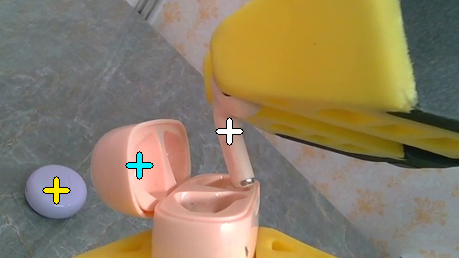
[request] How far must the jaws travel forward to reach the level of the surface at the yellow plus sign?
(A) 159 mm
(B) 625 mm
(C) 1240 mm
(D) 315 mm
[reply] A
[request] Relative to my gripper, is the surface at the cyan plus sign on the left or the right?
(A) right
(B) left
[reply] B
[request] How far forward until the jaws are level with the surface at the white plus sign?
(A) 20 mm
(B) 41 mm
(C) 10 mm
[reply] C
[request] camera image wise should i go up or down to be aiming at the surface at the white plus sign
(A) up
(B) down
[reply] A
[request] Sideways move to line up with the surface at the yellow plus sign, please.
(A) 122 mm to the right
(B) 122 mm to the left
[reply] B
